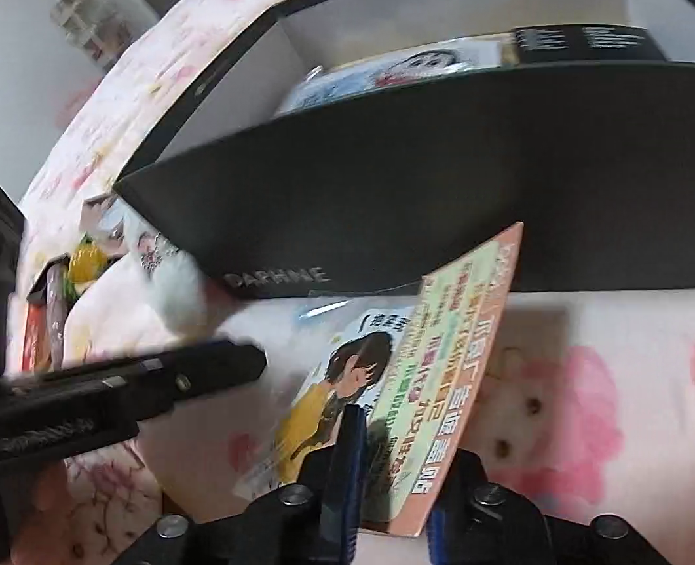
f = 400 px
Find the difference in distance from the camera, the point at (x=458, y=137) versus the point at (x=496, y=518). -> 0.050 m
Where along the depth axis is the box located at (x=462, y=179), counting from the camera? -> 0.128 m
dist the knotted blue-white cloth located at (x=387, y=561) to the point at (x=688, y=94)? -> Not in the image
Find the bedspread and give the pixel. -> (x=691, y=389)
